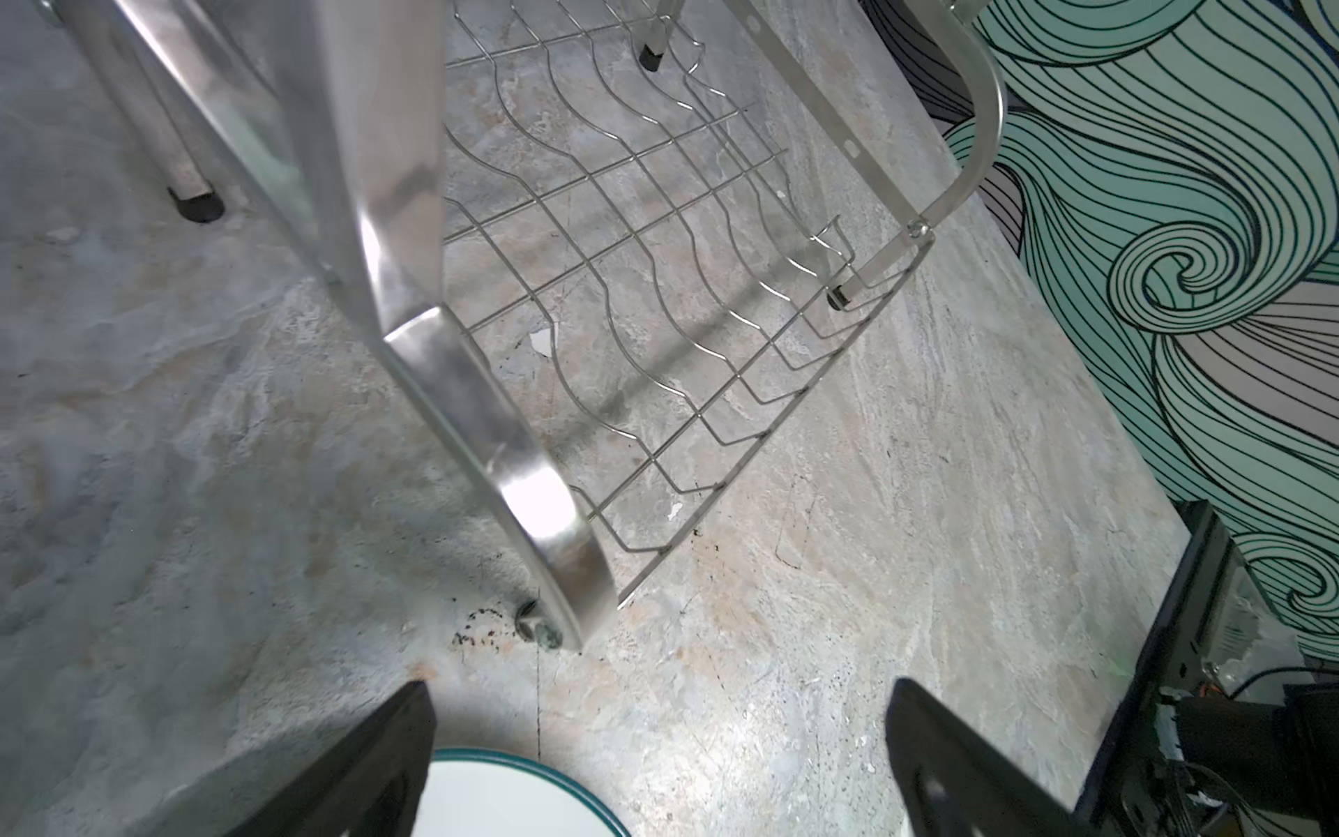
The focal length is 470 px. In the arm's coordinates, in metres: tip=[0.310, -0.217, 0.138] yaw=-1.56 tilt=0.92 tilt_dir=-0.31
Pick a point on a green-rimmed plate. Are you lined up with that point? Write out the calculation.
Green-rimmed plate: pixel (490, 794)
Spot straight below the gripper: (542, 668)
Offset right in the picture ≈ -0.017 m
Offset up in the picture ≈ -0.041 m
Picture right, in the arm's axes = (cos(yaw), sin(yaw)) = (cos(-1.56), sin(-1.56)) = (0.011, -1.000)
Picture up, in the arm's axes = (-sin(yaw), cos(yaw)) = (1.000, 0.011)
Move = offset right · picture right + offset up · picture up = -0.017 · (0.011, -1.000) + (-0.041) · (1.000, 0.011) = (-0.041, 0.017) m
Goal = tip + move = (0.310, -0.217) + (-0.041, 0.017) = (0.269, -0.200) m
Length of the move = √((-0.041)² + 0.017²) = 0.044 m
Lined up (within 0.02 m)? 0.044 ≥ 0.02, so no
